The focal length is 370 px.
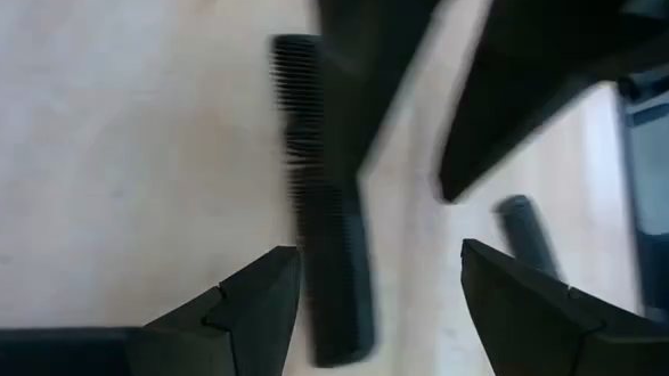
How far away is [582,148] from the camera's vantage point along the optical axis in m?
0.226

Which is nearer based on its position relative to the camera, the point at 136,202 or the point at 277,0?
the point at 136,202

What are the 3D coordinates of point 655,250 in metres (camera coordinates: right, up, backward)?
(0.218, -0.042, -0.241)

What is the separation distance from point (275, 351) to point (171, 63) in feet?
0.315

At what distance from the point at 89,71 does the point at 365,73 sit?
0.274 ft

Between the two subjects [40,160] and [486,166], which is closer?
[40,160]

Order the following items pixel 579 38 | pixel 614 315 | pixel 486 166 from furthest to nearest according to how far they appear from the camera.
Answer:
pixel 486 166 → pixel 579 38 → pixel 614 315

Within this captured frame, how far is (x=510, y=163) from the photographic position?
19.1 cm

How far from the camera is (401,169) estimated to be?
156 millimetres

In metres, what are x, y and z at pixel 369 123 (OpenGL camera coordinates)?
(0.009, 0.016, -0.094)

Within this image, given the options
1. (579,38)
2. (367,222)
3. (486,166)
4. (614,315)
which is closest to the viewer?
(614,315)

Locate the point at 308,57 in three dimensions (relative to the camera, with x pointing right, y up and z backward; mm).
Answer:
(-10, 52, -147)

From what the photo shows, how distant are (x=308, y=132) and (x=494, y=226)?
101mm

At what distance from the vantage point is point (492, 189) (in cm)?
18.0

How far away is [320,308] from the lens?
0.417 ft

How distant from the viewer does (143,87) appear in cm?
11.7

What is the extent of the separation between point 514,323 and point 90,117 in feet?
0.406

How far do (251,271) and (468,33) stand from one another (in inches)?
7.07

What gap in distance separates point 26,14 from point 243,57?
6.1cm

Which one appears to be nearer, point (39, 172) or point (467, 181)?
point (39, 172)

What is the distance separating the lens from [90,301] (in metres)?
0.099

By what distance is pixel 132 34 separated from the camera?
0.119m

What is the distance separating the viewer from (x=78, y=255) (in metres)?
0.100
